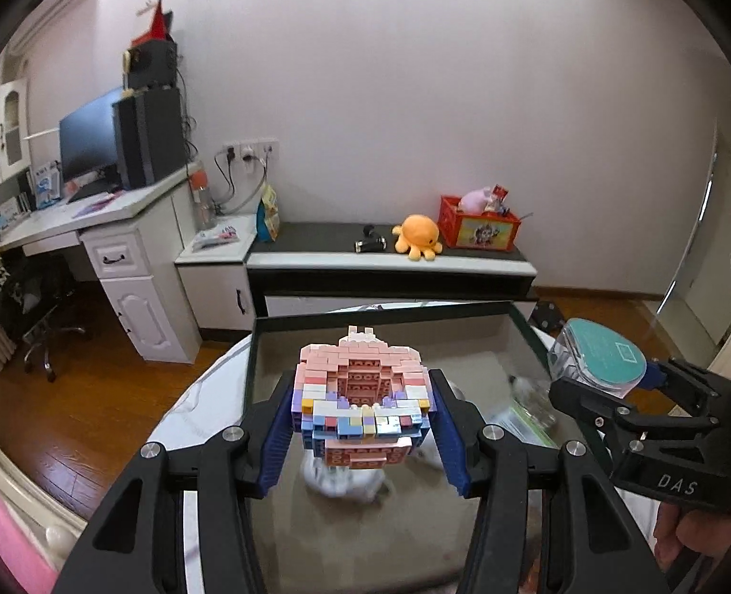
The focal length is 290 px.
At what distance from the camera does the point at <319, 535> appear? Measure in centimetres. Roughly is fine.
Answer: That's 16 cm.
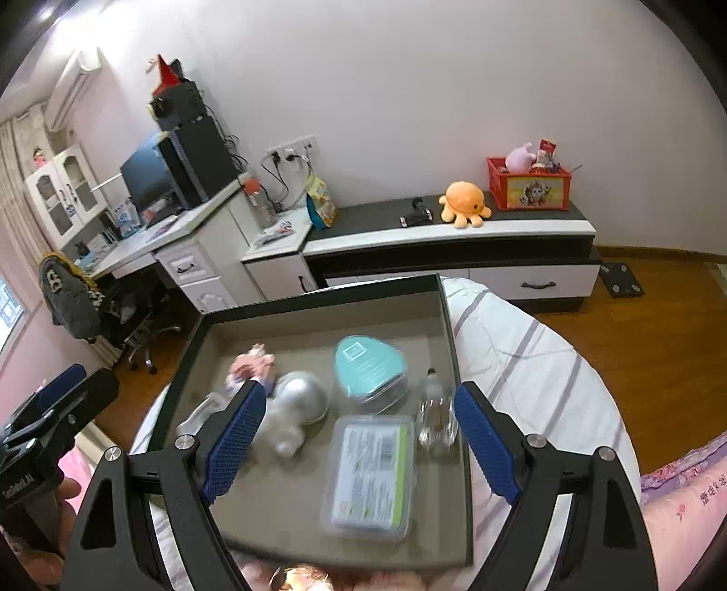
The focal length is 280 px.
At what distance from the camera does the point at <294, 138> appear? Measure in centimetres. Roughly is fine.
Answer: That's 108 cm.
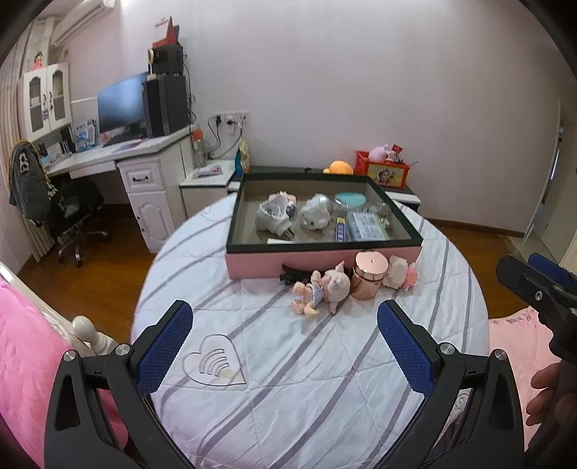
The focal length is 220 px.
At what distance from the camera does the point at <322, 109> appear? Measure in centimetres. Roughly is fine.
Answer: That's 124 cm.
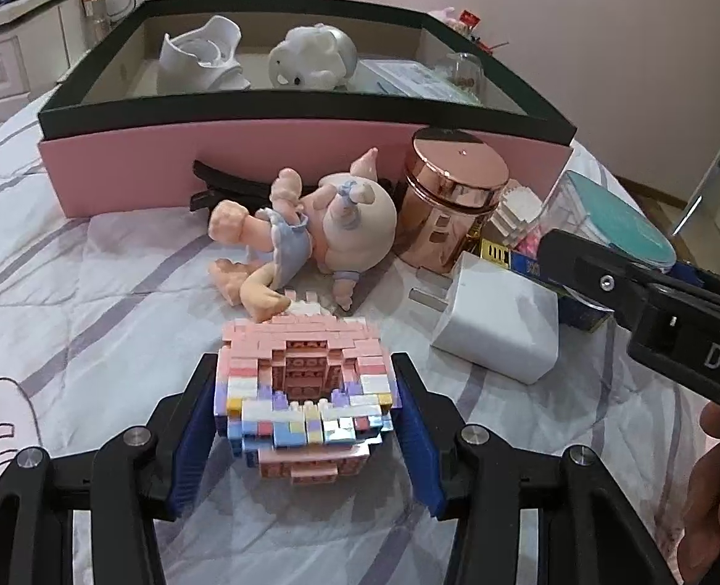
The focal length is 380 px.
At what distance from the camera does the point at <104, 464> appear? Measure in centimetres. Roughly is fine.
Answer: That's 6 cm.
